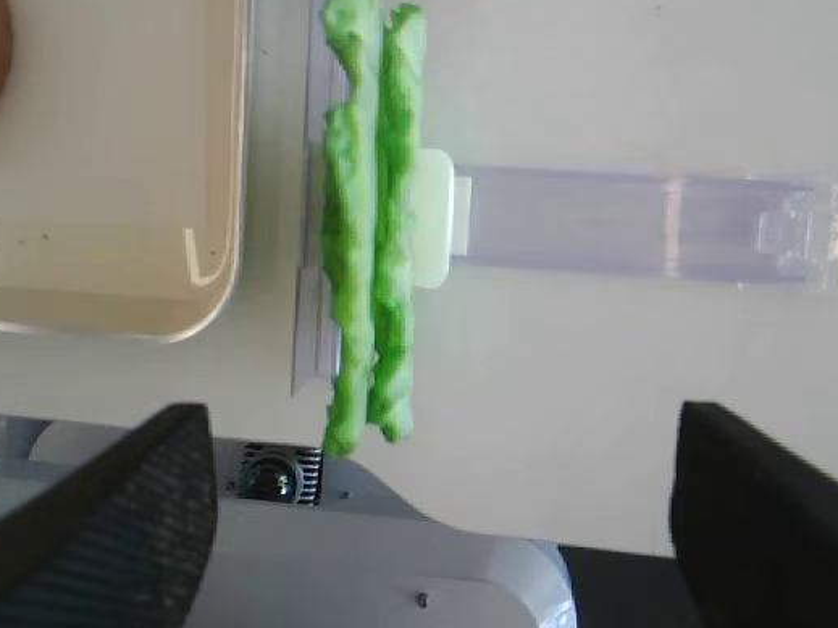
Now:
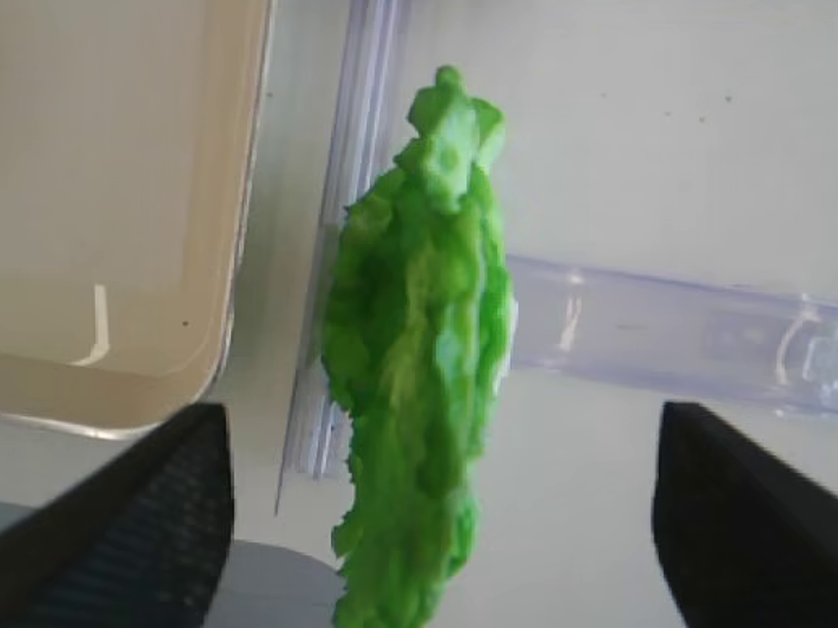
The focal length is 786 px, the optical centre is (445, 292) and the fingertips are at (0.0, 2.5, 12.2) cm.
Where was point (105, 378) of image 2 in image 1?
[147, 303]
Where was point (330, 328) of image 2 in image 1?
[325, 238]
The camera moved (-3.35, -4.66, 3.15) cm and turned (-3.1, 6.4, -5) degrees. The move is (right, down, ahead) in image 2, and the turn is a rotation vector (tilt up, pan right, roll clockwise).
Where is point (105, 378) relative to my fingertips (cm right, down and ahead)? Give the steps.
Match in image 1: (147, 303)
Lens distortion: small
With the camera's turn undone = (147, 303) rotated by (3.1, -6.4, 5) degrees = (43, 229)
Parallax in y = 229 - 378 = -149 px
Pixels from centre = 229 - 292 = -63 px
Depth = (focal length × move down - pixels from centre × move ahead) / parallax = (786 × (-4.66) - (-63) × 3.15) / (-149) = (-3662.76 - (-198.45)) / (-149) = -3464.31 / (-149) = 23.3 cm
Right of the camera = (x - centre x) × depth / focal length = (105 - 445) × 23.3 / 786 = -10.1 cm
Down from the camera = (y - centre y) × depth / focal length = (378 - 292) × 23.3 / 786 = 2.5 cm
Offset = (right, down, depth) - fingertips = (-10.1, 2.5, 23.3) - (0.0, 2.5, 12.2) = (-10.1, 0.0, 11.1) cm
Between the fingers? no
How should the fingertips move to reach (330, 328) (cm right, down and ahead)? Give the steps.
Match in image 1: (325, 238)
Lens distortion: small
With the camera's turn undone = (325, 238) rotated by (3.1, -6.4, 5) degrees = (240, 179)
Parallax in y = 179 - 328 = -149 px
Pixels from centre = 179 - 292 = -113 px
Depth = (focal length × move down - pixels from centre × move ahead) / parallax = (786 × (-4.66) - (-113) × 3.15) / (-149) = (-3662.76 - (-355.95)) / (-149) = -3306.81 / (-149) = 22.2 cm
Right of the camera = (x - centre x) × depth / focal length = (330 - 445) × 22.2 / 786 = -3.2 cm
Down from the camera = (y - centre y) × depth / focal length = (328 - 292) × 22.2 / 786 = 1.0 cm
Offset = (right, down, depth) - fingertips = (-3.2, 1.0, 22.2) - (0.0, 2.5, 12.2) = (-3.2, -1.5, 10.0) cm
Between the fingers? no
